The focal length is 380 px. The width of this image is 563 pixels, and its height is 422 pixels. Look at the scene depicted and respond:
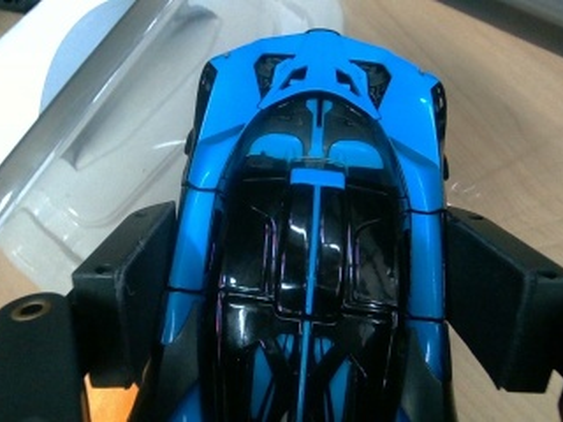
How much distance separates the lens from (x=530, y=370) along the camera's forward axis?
72mm

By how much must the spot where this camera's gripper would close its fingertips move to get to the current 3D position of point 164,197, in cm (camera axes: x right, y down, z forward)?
(-7.0, -1.4, 10.0)

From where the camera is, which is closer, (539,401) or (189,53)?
(539,401)

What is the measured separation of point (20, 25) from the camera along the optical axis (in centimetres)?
24.1

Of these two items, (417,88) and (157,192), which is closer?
(417,88)

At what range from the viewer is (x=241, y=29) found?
243 millimetres

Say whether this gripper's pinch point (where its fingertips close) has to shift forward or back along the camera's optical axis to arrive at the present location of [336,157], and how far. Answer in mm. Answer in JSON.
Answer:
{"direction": "back", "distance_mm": 23}

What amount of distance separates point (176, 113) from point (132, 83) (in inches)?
1.40

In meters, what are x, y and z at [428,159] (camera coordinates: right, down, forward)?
(0.034, -0.012, 0.090)

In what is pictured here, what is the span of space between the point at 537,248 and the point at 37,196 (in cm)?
27.9

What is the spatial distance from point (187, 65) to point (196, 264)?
189mm

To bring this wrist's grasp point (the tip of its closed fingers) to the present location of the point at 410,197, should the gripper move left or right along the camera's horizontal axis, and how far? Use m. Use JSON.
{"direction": "right", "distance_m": 0.026}

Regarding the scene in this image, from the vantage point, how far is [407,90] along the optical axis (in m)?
0.09

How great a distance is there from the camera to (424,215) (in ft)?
0.28

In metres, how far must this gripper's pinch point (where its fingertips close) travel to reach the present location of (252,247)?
0.03

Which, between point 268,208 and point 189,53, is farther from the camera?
point 189,53

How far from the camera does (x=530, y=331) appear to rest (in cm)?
6.9

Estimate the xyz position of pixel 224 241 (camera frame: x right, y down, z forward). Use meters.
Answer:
(-0.013, 0.007, 0.084)

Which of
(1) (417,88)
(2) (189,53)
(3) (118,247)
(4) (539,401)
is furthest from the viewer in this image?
(2) (189,53)

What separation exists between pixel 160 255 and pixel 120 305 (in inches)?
0.67

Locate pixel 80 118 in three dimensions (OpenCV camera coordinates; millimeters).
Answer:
(-50, -23, 92)

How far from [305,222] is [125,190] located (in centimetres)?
16.1

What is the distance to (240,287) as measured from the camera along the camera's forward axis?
0.08m

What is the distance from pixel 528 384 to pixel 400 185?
45 mm

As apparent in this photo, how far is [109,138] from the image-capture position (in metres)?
0.22

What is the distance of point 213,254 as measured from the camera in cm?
8.3

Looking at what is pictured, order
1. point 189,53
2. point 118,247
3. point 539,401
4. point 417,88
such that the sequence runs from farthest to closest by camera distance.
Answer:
point 189,53 → point 539,401 → point 417,88 → point 118,247
